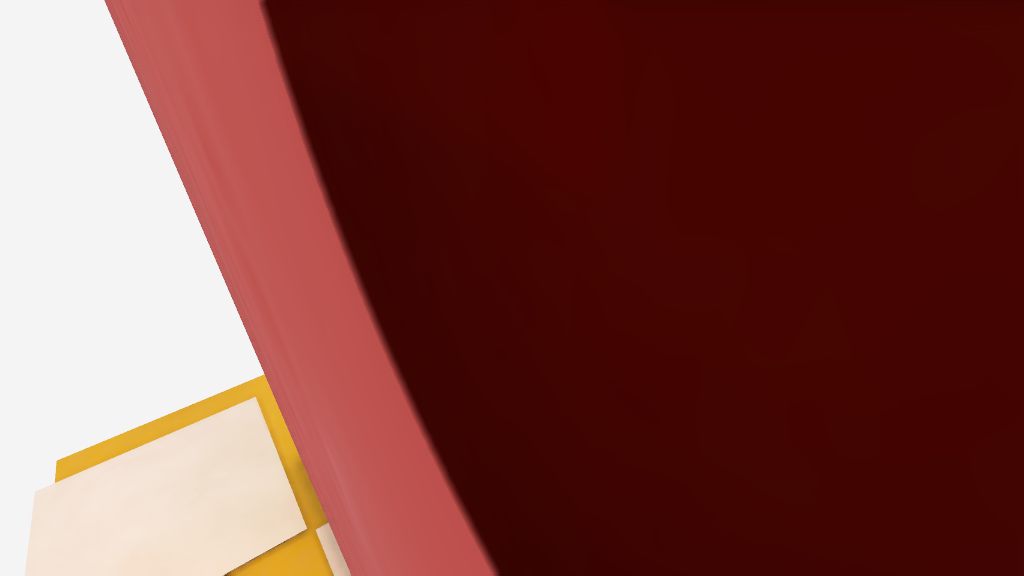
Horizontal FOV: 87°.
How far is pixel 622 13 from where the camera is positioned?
10.7 centimetres

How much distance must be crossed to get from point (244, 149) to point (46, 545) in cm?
184.0

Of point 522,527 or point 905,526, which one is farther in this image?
point 522,527

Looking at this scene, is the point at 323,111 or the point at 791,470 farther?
the point at 323,111

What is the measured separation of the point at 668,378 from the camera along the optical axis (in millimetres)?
137

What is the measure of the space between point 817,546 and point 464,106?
150mm

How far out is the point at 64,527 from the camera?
137.8cm

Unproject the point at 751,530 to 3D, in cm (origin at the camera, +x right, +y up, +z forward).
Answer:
(5.8, -5.8, 13.1)

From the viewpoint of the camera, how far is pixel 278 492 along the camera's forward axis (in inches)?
55.63

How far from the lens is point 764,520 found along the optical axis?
0.413ft

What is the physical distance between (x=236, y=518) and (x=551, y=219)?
151.1 centimetres

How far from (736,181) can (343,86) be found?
0.740ft

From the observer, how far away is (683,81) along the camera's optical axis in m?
0.101

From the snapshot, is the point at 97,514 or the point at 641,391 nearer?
the point at 641,391

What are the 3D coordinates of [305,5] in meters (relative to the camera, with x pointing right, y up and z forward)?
(-0.104, 0.142, 0.274)

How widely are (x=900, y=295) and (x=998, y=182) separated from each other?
21 millimetres

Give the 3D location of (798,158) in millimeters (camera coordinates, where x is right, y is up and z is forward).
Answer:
(46, 21, 88)

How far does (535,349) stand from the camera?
195mm

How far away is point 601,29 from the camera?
11.3 cm

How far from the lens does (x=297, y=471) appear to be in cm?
147.4

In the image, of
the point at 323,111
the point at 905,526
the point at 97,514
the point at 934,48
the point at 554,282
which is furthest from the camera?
the point at 97,514

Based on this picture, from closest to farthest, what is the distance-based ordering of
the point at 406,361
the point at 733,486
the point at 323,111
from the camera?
the point at 733,486, the point at 323,111, the point at 406,361
